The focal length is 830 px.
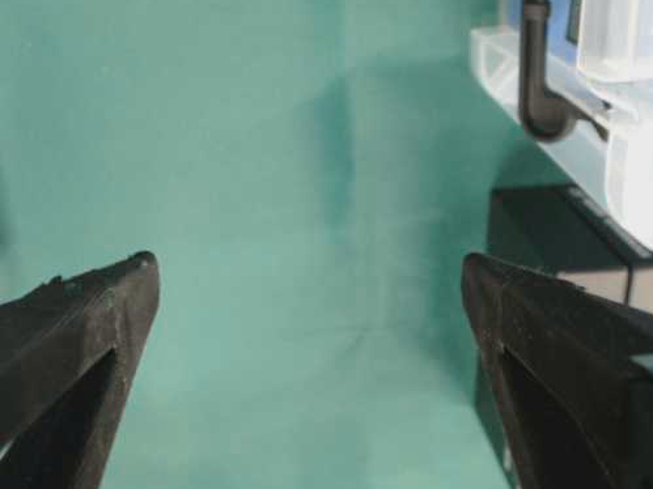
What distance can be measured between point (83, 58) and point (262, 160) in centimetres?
9.5

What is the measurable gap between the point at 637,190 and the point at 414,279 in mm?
203

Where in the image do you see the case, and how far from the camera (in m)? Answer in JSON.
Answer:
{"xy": [630, 127], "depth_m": 0.243}

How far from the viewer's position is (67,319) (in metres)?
0.120

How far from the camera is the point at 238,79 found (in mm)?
380

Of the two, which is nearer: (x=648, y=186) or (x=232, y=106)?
(x=648, y=186)

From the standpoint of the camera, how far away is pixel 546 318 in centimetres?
12.0

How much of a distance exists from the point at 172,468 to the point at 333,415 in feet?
0.321

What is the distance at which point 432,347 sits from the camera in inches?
18.44

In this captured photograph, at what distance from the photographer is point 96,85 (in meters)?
0.370

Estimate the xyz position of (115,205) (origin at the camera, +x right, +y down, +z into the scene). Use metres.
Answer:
(-0.101, -0.019, 0.398)

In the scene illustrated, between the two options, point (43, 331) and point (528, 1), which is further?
point (528, 1)

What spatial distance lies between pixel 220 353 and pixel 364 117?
149 mm

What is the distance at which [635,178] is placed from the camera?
250 millimetres

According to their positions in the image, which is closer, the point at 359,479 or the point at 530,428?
the point at 530,428

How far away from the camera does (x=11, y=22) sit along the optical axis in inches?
13.87

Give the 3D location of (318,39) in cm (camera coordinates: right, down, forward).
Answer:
(-0.4, -9.3, 37.9)

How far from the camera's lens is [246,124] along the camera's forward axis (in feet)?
1.282
